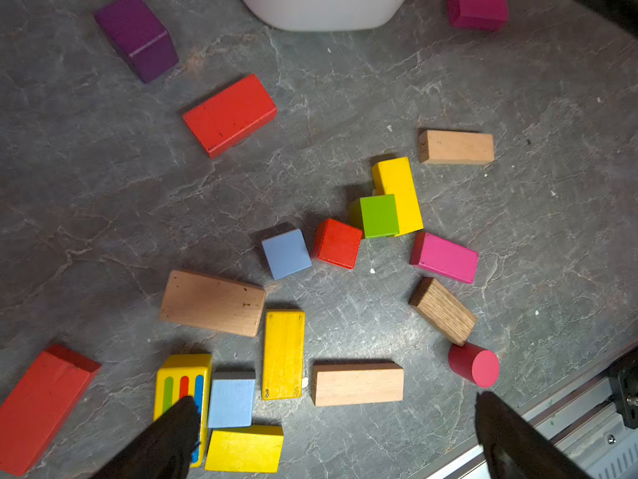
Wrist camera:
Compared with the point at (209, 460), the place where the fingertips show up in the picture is higher.
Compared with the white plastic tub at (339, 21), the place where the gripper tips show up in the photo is lower.
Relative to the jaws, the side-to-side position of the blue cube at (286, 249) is 4 cm to the left.
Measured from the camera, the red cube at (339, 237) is 21 cm away.
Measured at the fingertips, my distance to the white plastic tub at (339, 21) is 25 cm.
